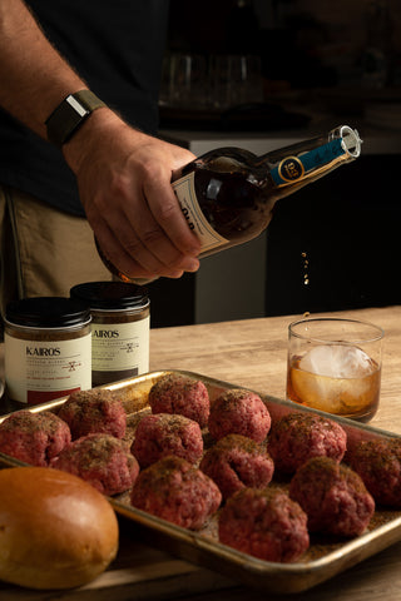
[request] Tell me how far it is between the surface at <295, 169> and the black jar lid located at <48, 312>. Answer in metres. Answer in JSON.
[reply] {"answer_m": 0.244}
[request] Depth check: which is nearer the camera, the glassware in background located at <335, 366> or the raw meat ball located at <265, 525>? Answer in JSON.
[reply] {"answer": "raw meat ball"}
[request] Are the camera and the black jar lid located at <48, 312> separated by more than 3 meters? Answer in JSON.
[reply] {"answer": false}
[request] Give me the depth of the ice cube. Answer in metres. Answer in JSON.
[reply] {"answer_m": 1.142}
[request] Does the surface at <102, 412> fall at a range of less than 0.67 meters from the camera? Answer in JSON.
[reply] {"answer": false}
